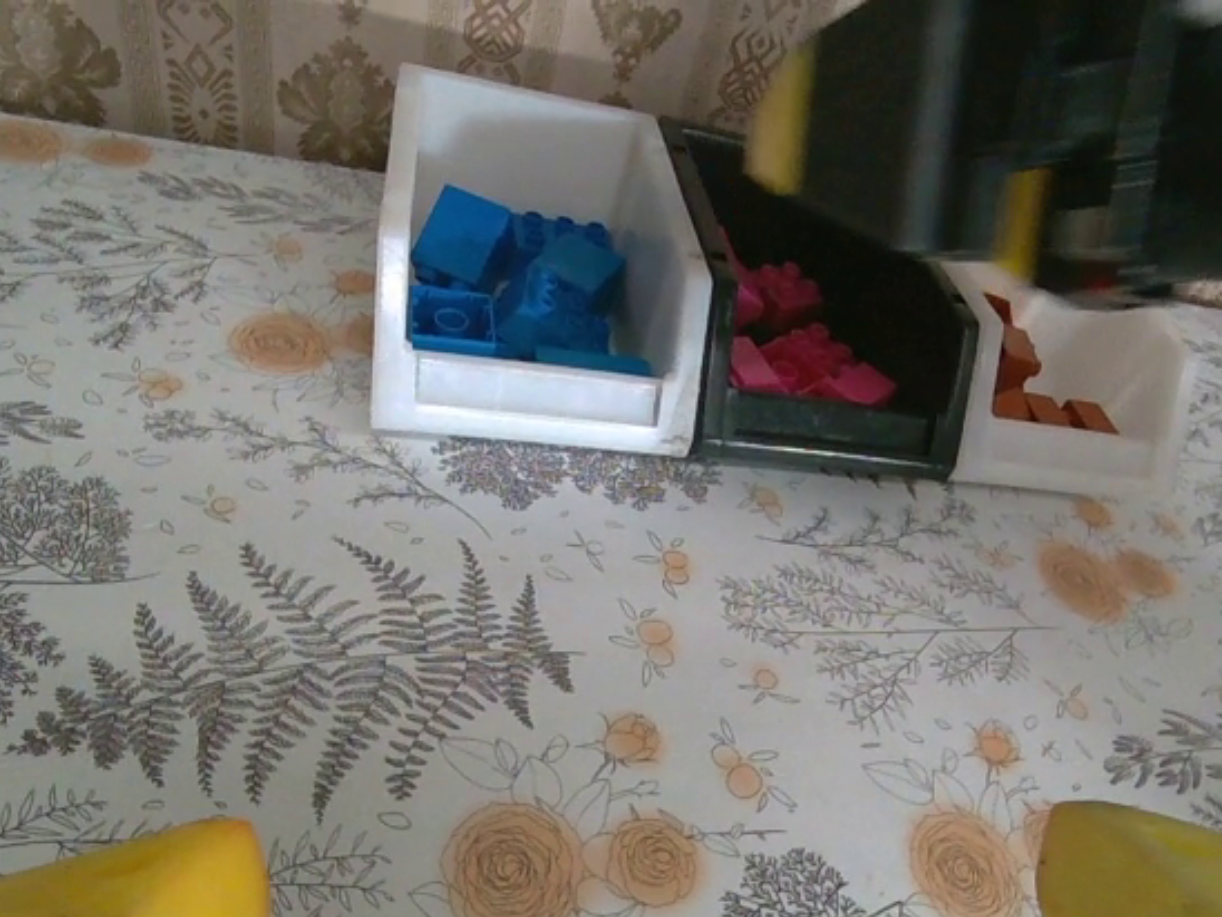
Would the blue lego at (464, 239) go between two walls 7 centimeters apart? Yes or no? yes
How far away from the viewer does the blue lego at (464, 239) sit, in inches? 14.9 inches
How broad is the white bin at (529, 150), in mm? 121 millimeters
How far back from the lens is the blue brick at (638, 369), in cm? 36.0 centimeters
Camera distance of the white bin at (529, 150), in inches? 16.2 inches
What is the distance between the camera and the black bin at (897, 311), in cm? 40.4 centimeters
